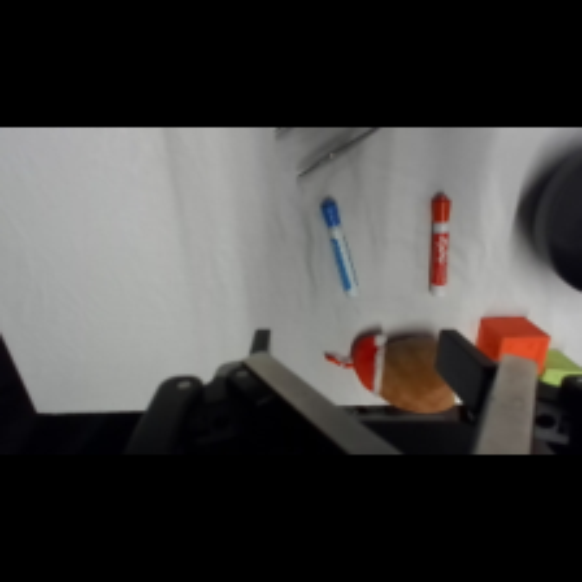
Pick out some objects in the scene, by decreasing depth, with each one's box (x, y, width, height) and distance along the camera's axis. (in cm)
- green block: [540, 351, 42, 36], 41.1 cm
- brown plush toy: [327, 335, 128, 78], 39.1 cm
- orange cube: [478, 317, 73, 57], 38.7 cm
- blue marker: [322, 197, 37, 99], 36.8 cm
- red marker: [431, 195, 21, 101], 36.2 cm
- black round object: [535, 153, 47, 138], 36.0 cm
- metal tweezers: [299, 127, 83, 50], 35.3 cm

